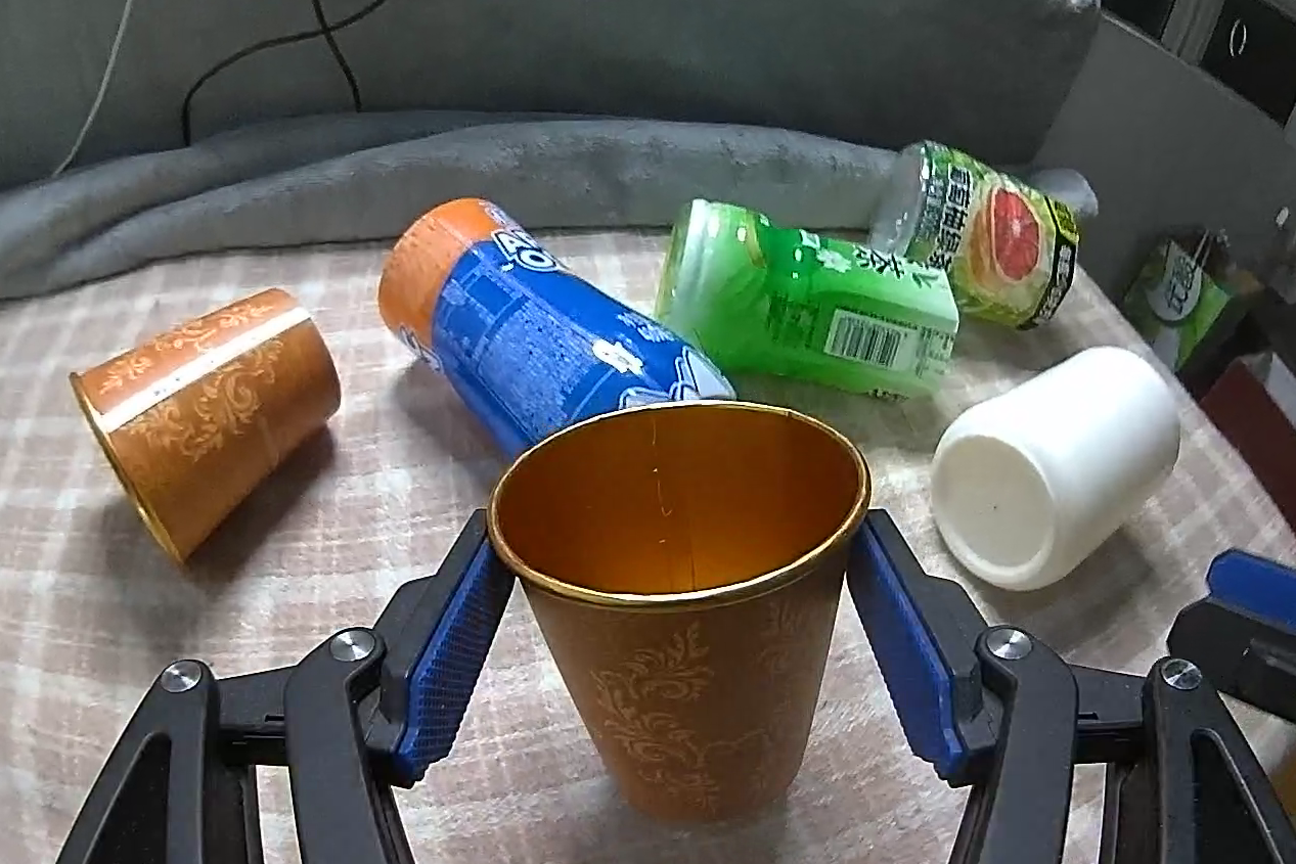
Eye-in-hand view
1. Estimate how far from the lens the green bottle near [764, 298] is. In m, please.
Around 0.226 m.
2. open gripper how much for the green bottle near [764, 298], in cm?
I'd estimate 5.7 cm.
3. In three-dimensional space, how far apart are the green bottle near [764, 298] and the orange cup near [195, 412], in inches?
Best guess: 7.6 in.
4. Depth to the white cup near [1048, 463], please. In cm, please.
Close to 17.1 cm.
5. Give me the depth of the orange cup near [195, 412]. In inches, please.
It's 5.5 in away.
